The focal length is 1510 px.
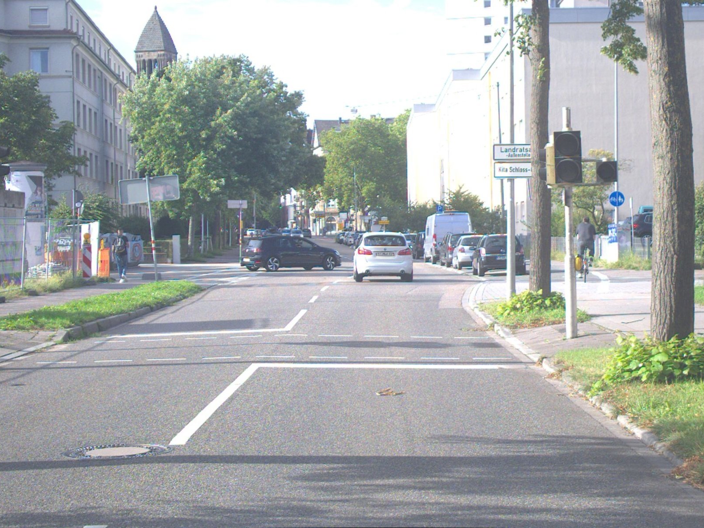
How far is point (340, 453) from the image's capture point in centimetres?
1096

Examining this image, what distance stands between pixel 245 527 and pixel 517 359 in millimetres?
12280

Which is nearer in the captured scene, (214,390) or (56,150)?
(214,390)

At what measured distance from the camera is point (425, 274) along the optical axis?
46.4m

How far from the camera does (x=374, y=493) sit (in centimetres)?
920

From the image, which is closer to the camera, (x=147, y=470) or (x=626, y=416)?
(x=147, y=470)

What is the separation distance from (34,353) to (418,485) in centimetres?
1322

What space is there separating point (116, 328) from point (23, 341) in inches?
146

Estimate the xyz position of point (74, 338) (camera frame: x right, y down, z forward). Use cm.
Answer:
(-446, 119, 2434)

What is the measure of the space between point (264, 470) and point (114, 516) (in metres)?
1.89

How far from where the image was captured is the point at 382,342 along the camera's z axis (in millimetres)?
23323

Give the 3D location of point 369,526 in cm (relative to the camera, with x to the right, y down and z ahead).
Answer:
(10, 142, 823)

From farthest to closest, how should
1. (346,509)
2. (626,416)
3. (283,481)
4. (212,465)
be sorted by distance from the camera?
(626,416) > (212,465) > (283,481) > (346,509)

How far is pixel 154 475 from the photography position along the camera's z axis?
9866 millimetres

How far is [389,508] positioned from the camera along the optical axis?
29.0 ft

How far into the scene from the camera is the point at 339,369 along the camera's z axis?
18360 millimetres

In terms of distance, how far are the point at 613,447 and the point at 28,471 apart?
4.33 metres

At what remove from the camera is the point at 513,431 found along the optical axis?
12503 mm

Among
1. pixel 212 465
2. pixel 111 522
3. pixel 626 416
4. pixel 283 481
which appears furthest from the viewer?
pixel 626 416

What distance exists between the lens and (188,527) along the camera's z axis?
8097 millimetres

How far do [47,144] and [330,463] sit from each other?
4685 centimetres

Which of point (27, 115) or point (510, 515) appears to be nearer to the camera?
point (510, 515)

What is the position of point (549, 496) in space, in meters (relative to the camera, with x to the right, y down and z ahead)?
(1.21, 1.42, 9.25)
